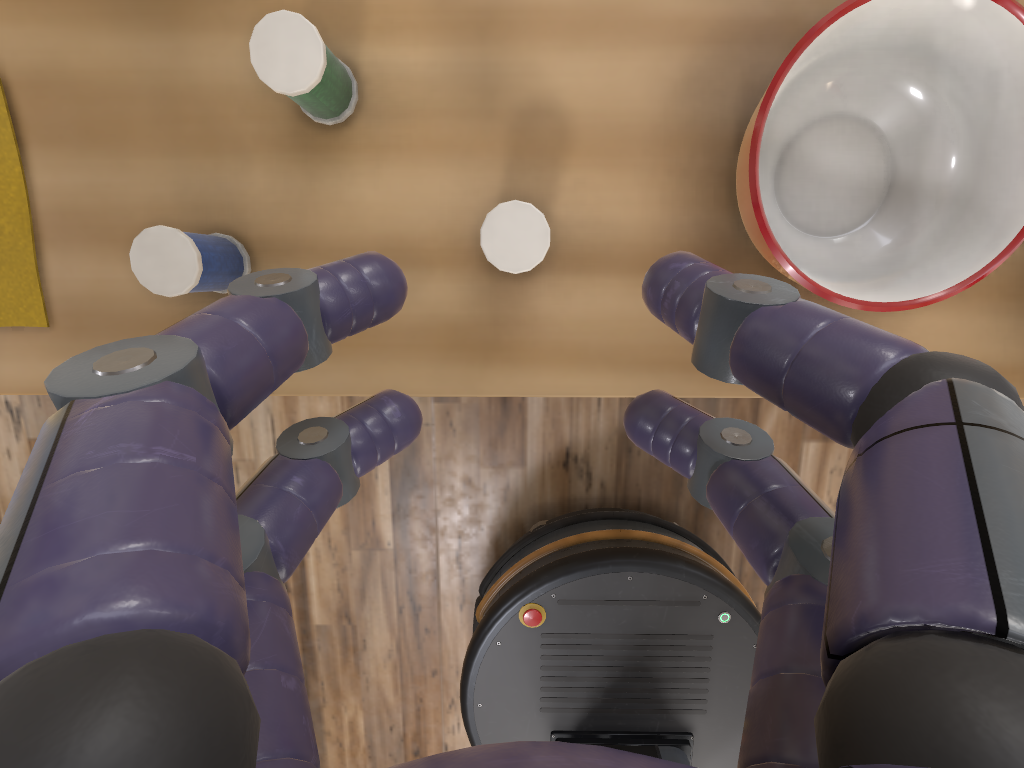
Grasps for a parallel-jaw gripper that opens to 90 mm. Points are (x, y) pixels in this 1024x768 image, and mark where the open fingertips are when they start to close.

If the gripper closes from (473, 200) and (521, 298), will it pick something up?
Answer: Yes

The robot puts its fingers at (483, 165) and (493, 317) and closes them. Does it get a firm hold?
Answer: Yes

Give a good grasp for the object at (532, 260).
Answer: [[462, 251], [567, 233]]

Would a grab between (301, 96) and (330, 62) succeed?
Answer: No

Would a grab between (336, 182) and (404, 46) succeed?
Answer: No

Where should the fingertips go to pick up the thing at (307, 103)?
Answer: [[281, 125], [351, 32]]

